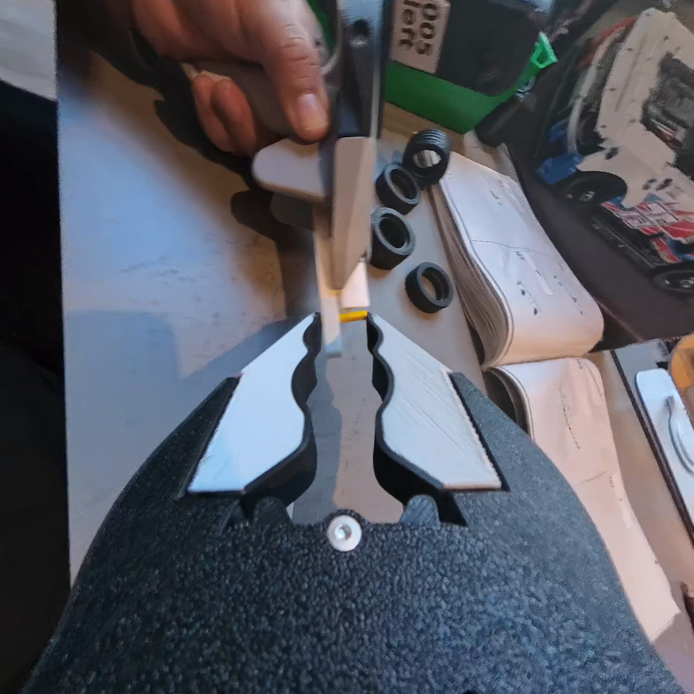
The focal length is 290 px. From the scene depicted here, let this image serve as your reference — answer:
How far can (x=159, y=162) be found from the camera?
0.557 feet

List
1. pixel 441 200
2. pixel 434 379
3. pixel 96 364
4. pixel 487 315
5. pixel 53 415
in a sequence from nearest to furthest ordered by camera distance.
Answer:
pixel 434 379 → pixel 96 364 → pixel 53 415 → pixel 487 315 → pixel 441 200

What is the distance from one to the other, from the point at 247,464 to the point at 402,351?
2.55 inches

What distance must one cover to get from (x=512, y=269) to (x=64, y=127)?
33.3 centimetres

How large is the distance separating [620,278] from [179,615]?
1.558 ft

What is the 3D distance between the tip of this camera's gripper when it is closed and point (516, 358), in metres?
0.19

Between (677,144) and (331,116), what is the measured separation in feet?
1.31

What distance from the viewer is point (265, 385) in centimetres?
9.1

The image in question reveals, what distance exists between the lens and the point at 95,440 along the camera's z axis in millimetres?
122

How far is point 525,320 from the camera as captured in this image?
252 mm

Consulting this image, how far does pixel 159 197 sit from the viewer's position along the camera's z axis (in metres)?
0.16

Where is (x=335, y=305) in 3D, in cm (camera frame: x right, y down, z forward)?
(-0.6, -2.0, 14.4)

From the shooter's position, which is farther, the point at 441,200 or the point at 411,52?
the point at 441,200

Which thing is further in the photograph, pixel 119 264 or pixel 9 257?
pixel 9 257

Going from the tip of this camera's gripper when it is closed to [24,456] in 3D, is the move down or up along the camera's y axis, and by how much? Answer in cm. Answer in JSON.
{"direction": "down", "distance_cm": 7.9}

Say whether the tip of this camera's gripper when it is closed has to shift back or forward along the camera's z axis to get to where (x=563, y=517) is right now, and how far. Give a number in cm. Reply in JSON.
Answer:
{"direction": "back", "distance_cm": 9.5}

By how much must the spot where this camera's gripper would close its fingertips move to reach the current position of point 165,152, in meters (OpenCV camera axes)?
(-0.107, -0.102, 0.021)

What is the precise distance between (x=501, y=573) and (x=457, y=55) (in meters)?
0.24

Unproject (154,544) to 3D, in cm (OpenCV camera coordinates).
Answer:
(-3.5, 3.6, 5.3)

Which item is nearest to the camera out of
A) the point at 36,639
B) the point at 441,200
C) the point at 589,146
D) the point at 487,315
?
the point at 36,639

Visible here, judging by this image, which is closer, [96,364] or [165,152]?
[96,364]

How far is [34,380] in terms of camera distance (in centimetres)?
19.0

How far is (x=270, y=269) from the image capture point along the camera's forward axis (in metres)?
0.19

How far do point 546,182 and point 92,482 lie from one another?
0.55 metres

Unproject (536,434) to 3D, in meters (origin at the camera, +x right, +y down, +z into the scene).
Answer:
(0.154, 0.071, 0.236)

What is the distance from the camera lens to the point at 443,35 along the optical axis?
0.16 meters

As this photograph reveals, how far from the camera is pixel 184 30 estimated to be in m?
0.14
